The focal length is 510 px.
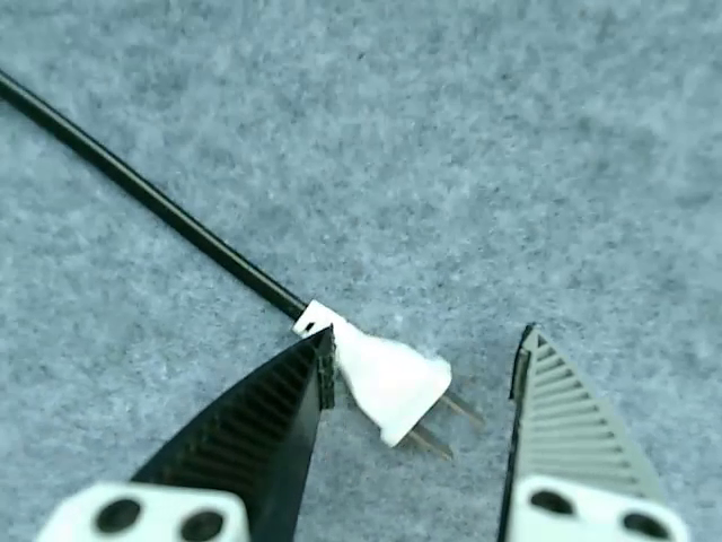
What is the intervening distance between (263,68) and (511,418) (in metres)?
0.11

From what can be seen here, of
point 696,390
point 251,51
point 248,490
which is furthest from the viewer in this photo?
point 696,390

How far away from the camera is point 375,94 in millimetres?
111

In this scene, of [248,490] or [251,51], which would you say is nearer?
[248,490]

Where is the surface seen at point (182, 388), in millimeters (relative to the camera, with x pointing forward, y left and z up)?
(140, 49, -32)

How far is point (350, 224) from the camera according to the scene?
12.2 cm

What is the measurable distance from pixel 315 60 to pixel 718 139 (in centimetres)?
8.9

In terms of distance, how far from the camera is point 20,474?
0.502 feet

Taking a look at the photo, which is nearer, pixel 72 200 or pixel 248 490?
pixel 248 490

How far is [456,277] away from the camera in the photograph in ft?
0.41

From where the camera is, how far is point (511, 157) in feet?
0.38

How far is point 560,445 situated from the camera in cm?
8.7

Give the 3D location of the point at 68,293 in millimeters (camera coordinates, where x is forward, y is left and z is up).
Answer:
(132, 76, -5)

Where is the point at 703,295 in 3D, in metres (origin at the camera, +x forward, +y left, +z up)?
(0.123, -0.082, -0.006)

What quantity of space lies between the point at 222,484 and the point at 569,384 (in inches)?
2.67

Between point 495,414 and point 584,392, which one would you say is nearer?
point 584,392

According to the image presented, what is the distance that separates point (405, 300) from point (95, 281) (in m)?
0.08

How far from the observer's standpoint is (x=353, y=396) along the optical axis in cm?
13.0

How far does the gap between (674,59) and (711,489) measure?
116 mm

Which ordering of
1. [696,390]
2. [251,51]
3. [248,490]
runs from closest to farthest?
[248,490] < [251,51] < [696,390]

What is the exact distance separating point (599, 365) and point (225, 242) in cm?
10.0

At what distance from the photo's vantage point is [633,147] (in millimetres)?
112

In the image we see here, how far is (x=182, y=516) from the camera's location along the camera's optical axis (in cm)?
7.1
